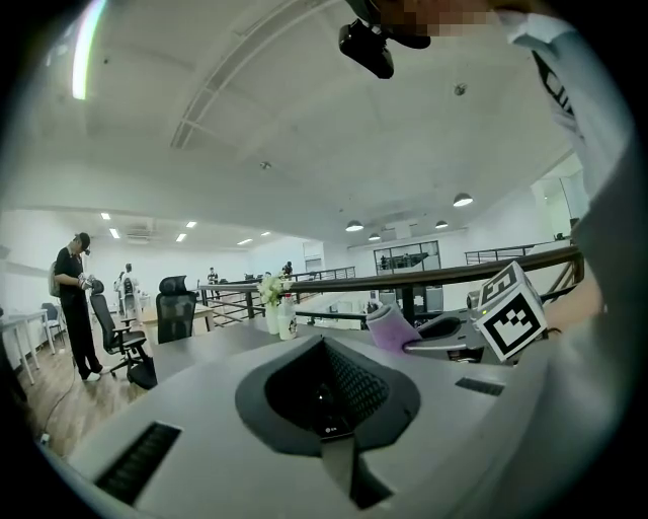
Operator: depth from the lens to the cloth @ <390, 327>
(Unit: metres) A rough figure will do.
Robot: Maybe 0.2 metres.
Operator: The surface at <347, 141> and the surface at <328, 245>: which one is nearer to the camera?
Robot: Going with the surface at <347, 141>.
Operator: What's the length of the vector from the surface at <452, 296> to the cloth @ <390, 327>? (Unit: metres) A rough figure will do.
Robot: About 8.6 metres.
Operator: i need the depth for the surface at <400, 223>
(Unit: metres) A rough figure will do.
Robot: The depth is 5.8 metres.
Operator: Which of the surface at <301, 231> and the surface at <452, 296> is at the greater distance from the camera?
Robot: Looks like the surface at <452, 296>.
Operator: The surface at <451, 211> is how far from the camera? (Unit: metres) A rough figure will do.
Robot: I'd say 5.2 metres.
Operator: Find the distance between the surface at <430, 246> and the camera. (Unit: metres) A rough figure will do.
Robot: Around 6.1 metres.
